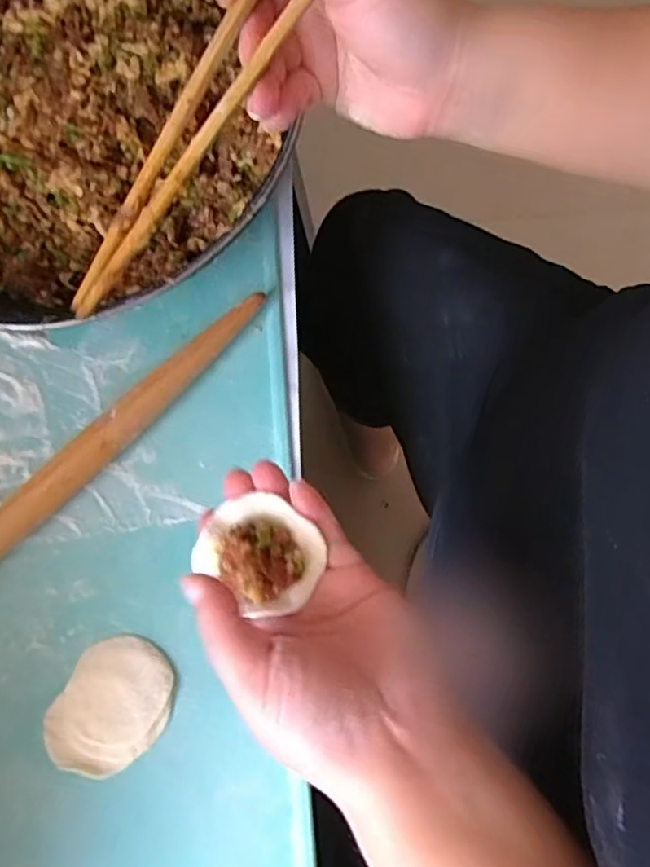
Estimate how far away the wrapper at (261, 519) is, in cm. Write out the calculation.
Endpoints: (210, 515), (312, 595)
Physical size ~ 5.7 cm
Apparent size = sqrt((312 - 210)**2 + (595 - 515)**2) = 130 px
Focal length ~ 610 px
Distance = focal length * physical size / apparent size = 610 * 5.7 / 130 = 26.7 cm
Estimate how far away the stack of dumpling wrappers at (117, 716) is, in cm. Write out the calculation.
Endpoints: (152, 642), (71, 773)
Physical size ~ 9.4 cm
Apparent size = sqrt((152 - 71)**2 + (773 - 642)**2) = 154 px
Distance = focal length * physical size / apparent size = 610 * 9.4 / 154 = 37.2 cm
